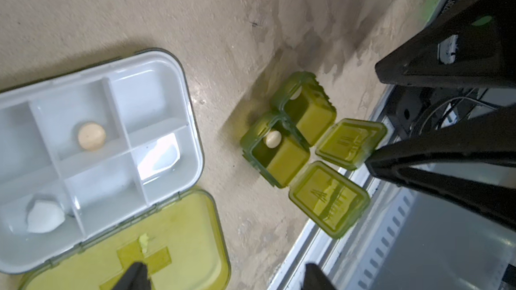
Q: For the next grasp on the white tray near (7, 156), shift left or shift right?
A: That's left.
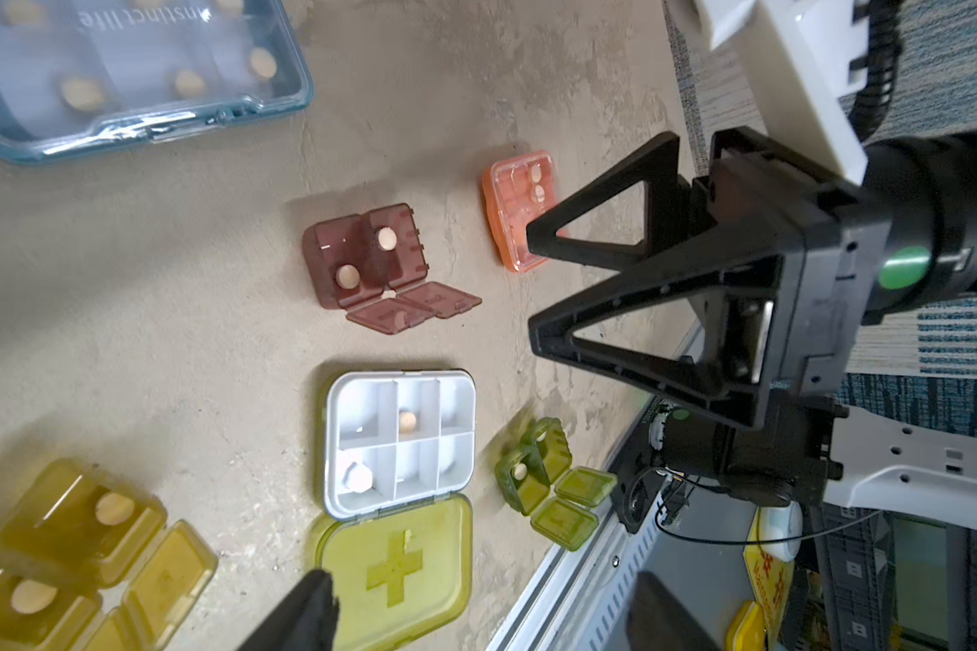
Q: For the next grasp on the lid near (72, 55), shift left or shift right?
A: That's left.
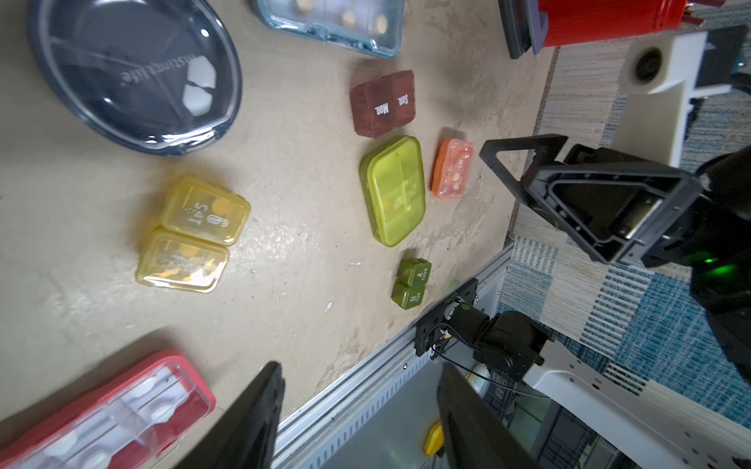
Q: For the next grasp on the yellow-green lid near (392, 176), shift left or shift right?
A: That's right.
